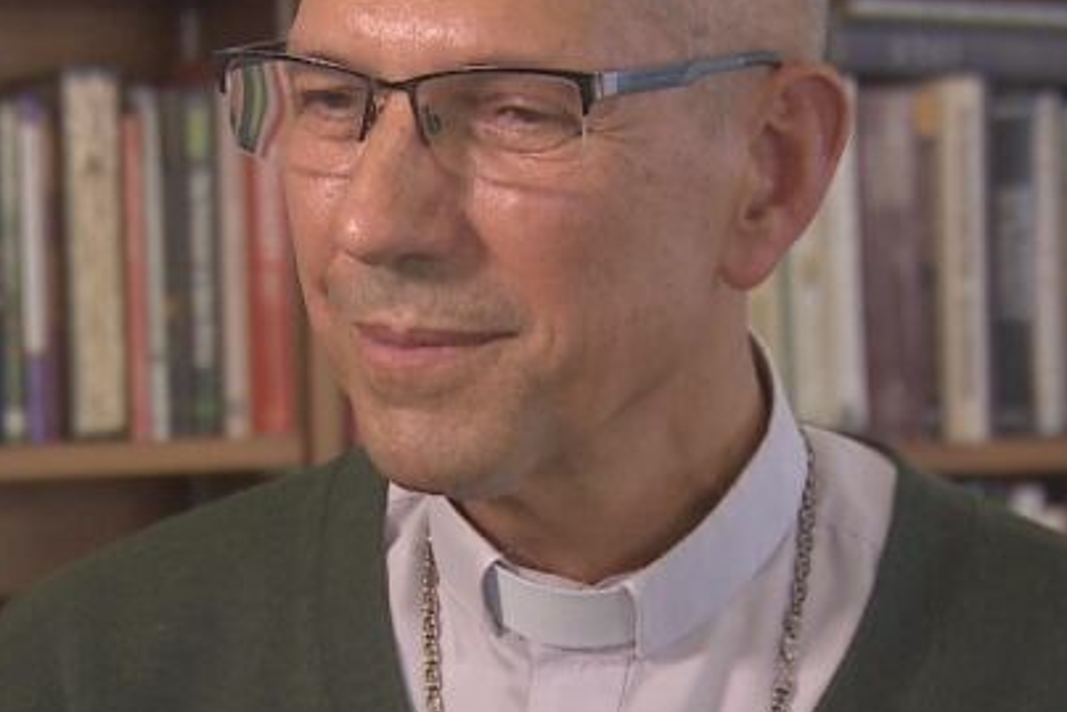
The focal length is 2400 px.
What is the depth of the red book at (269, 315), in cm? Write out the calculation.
Endpoints: (269, 164), (275, 437)
Physical span ≈ 23.7 cm
Span in the image = √((275 − 269)² + (437 − 164)²) = 273 px
Distance = focal length × physical span ÷ span in the image = 2400 × 23.7 ÷ 273 = 208.4 cm
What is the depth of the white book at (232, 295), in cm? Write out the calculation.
Endpoints: (230, 129), (238, 438)
Physical span ≈ 26.8 cm
Span in the image = √((238 − 230)² + (438 − 129)²) = 309 px
Distance = focal length × physical span ÷ span in the image = 2400 × 26.8 ÷ 309 = 208.2 cm
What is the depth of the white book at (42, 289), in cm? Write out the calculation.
Endpoints: (31, 94), (44, 440)
Physical span ≈ 29.6 cm
Span in the image = √((44 − 31)² + (440 − 94)²) = 346 px
Distance = focal length × physical span ÷ span in the image = 2400 × 29.6 ÷ 346 = 205.3 cm
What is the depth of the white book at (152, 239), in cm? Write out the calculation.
Endpoints: (143, 86), (154, 439)
Physical span ≈ 30.5 cm
Span in the image = √((154 − 143)² + (439 − 86)²) = 353 px
Distance = focal length × physical span ÷ span in the image = 2400 × 30.5 ÷ 353 = 207.4 cm
